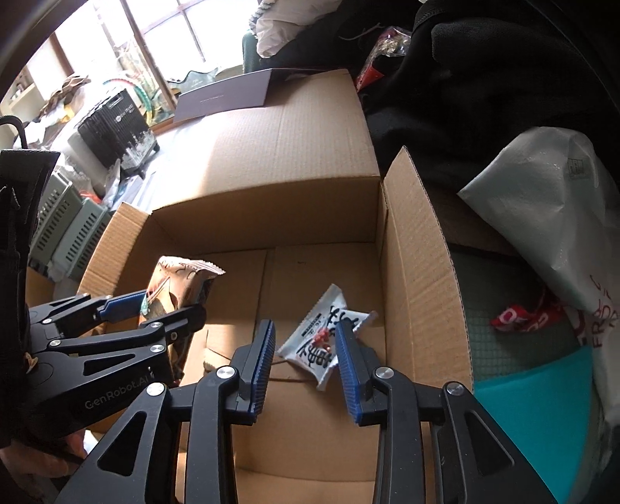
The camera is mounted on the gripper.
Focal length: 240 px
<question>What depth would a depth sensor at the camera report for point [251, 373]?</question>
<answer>0.074 meters</answer>
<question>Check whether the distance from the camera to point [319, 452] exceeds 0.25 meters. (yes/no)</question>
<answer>no</answer>
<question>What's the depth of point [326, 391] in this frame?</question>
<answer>0.175 meters</answer>
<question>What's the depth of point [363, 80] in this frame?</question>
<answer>0.201 meters</answer>
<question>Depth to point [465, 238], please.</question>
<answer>0.202 meters</answer>
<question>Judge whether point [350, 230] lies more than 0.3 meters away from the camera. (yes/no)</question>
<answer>no</answer>
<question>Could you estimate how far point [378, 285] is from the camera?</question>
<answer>0.211 meters</answer>
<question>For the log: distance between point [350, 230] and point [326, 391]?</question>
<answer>0.146 meters</answer>
